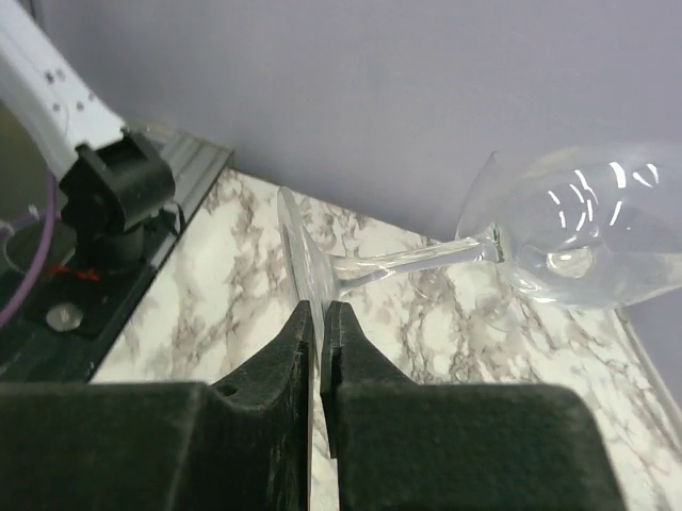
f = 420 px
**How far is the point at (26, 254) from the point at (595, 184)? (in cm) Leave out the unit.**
50.6

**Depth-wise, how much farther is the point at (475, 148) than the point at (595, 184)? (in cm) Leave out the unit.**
47.7

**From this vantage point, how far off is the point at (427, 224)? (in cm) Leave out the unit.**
72.9

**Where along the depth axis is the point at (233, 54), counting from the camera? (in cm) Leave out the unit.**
58.2

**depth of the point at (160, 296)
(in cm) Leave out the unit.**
45.2

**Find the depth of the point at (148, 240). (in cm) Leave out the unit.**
49.2

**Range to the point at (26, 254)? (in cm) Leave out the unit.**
43.1

